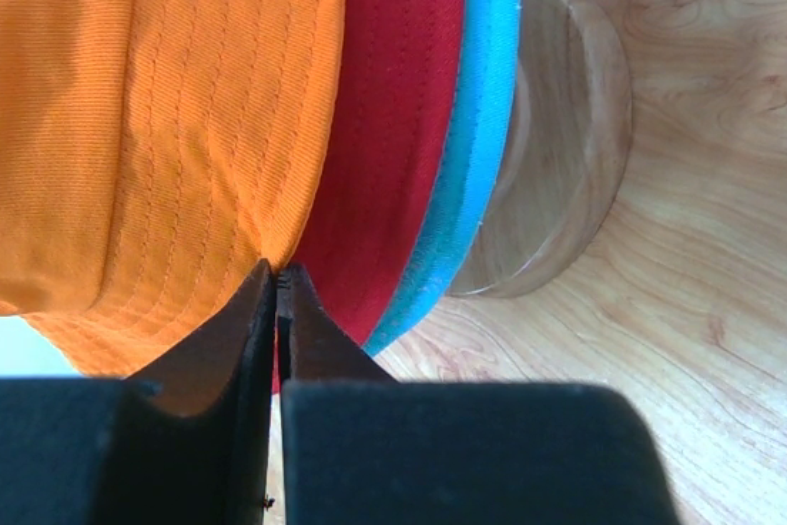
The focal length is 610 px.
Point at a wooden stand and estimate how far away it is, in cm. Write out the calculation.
Location: (571, 124)
Edges: (520, 294), (593, 4)
Span in pixels = sqrt((593 - 520)**2 + (294 - 4)**2) = 299 px
Physical span ~ 12.3 cm
Distance from the camera = focal length * physical span / span in pixels = 610 * 12.3 / 299 = 25.1 cm
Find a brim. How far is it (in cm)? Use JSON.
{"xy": [478, 129], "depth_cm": 13.9}
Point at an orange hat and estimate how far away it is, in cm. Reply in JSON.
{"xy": [24, 36], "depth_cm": 13.9}
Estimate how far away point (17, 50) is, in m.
0.138
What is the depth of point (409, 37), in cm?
14.2
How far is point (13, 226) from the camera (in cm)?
14.4
